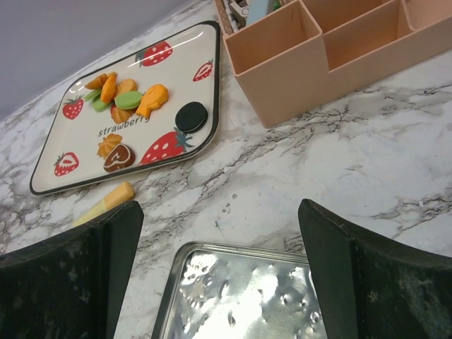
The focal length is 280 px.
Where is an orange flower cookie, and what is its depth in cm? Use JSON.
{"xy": [110, 141], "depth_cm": 42.1}
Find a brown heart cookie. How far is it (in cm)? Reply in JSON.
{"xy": [121, 157], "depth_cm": 39.3}
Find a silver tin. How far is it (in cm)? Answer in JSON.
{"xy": [228, 292], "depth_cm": 25.6}
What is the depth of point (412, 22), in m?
0.28
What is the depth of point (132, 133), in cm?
42.5
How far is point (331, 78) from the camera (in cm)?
27.5
